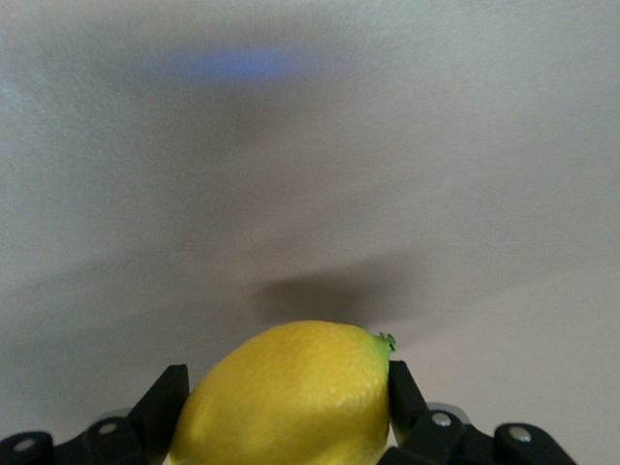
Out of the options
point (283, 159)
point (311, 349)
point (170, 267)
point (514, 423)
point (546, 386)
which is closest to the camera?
point (514, 423)

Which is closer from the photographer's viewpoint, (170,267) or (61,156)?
(61,156)

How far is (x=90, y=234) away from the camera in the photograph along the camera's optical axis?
0.163 meters

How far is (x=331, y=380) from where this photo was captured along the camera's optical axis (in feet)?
0.394

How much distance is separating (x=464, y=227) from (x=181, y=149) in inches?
5.03

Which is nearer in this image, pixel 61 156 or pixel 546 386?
pixel 61 156

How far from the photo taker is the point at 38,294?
0.175m

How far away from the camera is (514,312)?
19.8 cm

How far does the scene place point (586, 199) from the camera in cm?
16.9

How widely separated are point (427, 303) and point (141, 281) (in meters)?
0.140

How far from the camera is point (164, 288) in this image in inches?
6.99

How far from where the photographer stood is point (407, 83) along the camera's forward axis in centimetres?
14.2

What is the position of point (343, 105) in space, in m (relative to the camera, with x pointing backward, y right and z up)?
(-0.144, 0.012, 0.050)

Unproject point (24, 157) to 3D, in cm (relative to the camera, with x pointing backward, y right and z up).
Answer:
(-14.6, -11.3, 3.0)

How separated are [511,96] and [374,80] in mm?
56

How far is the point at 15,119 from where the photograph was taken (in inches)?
5.48

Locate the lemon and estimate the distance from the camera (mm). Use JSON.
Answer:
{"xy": [291, 393], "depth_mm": 116}

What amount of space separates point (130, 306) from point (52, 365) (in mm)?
61
